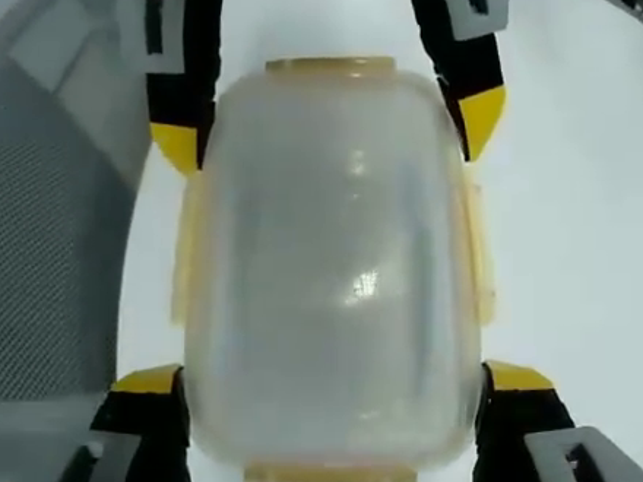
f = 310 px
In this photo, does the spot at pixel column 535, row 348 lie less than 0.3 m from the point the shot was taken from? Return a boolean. true
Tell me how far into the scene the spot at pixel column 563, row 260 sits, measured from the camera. 16.7 cm
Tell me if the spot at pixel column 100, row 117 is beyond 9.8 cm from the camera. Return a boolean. true
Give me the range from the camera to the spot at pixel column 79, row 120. 17.2 cm
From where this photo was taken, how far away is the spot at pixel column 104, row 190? 19.7 cm
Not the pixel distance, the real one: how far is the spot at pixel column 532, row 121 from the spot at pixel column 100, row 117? 35.2 cm
